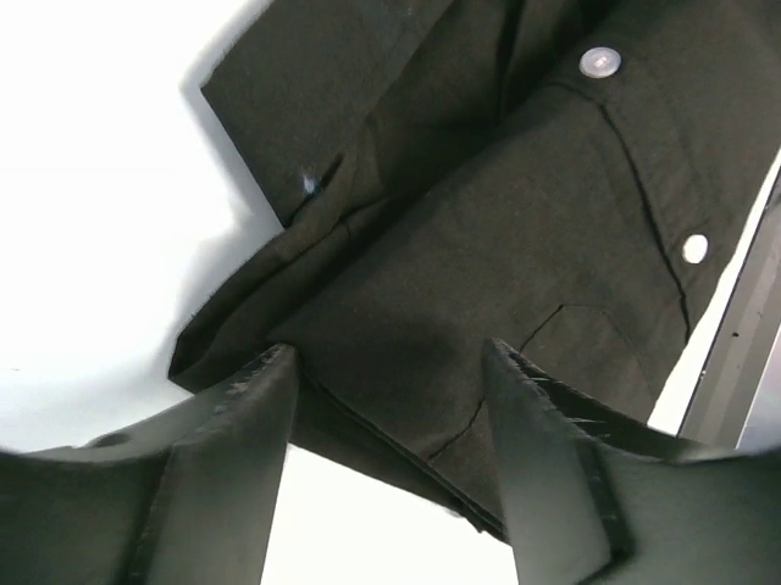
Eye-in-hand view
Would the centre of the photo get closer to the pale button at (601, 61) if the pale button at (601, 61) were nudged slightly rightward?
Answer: no
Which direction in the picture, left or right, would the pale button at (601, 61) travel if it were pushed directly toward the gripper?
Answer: left
